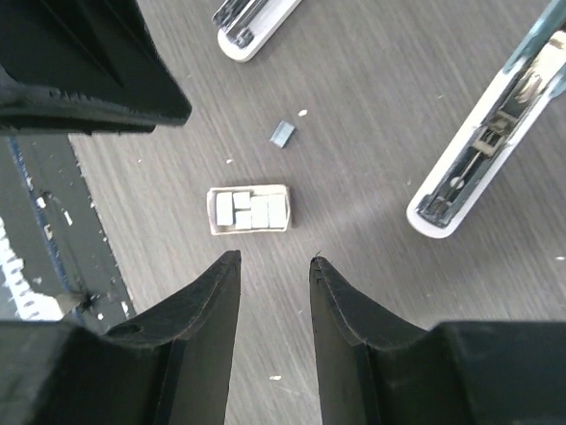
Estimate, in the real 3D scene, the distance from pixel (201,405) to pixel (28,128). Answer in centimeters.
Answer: 10.9 centimetres.
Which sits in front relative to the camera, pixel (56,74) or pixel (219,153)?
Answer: Pixel (56,74).
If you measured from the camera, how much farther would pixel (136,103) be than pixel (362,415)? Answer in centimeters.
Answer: 7.5 centimetres.
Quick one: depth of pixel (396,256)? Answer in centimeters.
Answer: 23.7 centimetres.
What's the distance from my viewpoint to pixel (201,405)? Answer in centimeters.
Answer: 7.7 centimetres.
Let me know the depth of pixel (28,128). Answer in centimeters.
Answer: 12.6 centimetres.
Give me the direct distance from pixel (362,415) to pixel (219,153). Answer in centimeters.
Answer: 23.1 centimetres.
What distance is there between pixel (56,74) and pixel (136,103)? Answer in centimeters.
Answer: 2.9 centimetres.
